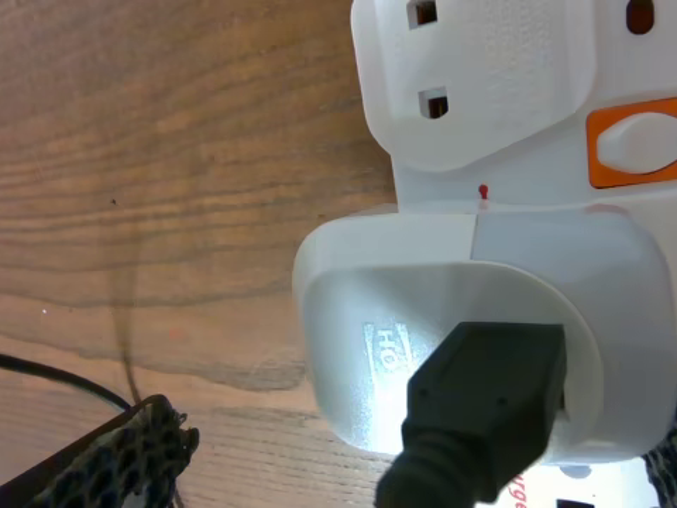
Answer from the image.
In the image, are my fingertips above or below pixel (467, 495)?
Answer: above
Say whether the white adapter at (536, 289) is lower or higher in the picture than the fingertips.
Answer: higher
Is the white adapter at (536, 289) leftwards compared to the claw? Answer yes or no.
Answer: no
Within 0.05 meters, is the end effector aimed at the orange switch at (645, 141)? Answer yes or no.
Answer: no
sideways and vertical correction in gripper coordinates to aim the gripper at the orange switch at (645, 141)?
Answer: right 0.049 meters, up 0.054 meters
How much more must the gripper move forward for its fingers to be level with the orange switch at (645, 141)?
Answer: approx. 0.016 meters
